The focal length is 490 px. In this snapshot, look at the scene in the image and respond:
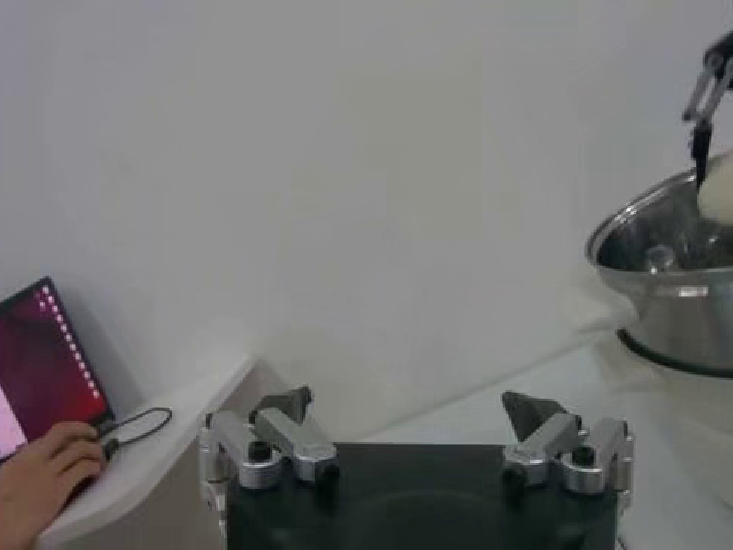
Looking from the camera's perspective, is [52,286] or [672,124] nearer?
[672,124]

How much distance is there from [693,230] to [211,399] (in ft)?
1.948

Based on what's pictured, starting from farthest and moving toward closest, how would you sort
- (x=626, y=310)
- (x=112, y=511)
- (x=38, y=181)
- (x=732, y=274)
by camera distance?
1. (x=38, y=181)
2. (x=112, y=511)
3. (x=626, y=310)
4. (x=732, y=274)

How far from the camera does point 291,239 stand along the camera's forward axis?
737mm

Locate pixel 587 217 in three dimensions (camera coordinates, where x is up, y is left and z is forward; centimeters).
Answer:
(8.0, -30.7, 66.6)

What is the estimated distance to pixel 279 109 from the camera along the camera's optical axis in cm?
69.1

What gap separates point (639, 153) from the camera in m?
0.633

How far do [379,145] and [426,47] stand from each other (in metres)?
0.140

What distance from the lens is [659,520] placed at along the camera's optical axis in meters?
0.410

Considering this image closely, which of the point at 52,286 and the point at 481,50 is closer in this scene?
the point at 481,50

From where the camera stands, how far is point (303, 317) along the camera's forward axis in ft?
2.510

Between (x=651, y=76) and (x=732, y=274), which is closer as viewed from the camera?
(x=732, y=274)

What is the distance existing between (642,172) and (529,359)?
0.307 m

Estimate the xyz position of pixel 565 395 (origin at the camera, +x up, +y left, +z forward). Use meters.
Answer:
(-0.160, -0.266, 0.642)

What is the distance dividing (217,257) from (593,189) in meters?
0.554

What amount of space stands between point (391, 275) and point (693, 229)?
1.290ft

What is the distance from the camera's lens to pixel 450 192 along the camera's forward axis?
686 mm

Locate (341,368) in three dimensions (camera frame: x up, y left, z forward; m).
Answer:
(-0.147, 0.039, 0.777)

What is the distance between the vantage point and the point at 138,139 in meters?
0.728

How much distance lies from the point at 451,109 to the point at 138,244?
0.510 meters

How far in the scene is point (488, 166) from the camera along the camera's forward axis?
67.0 centimetres

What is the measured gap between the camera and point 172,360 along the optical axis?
811mm

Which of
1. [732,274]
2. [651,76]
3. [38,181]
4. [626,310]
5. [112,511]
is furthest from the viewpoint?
[38,181]
